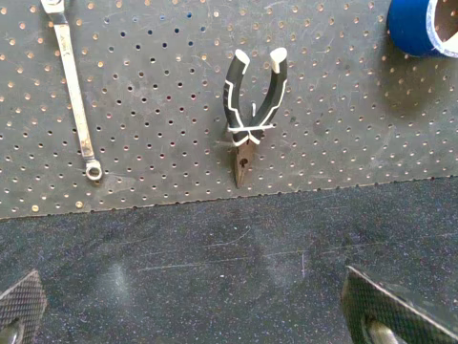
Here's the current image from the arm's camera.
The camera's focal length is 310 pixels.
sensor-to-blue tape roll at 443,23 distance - 31.0 cm.
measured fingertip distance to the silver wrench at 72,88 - 26.5 cm.
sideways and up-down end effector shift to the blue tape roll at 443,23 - Right: 24.3 cm, then up: 7.0 cm.
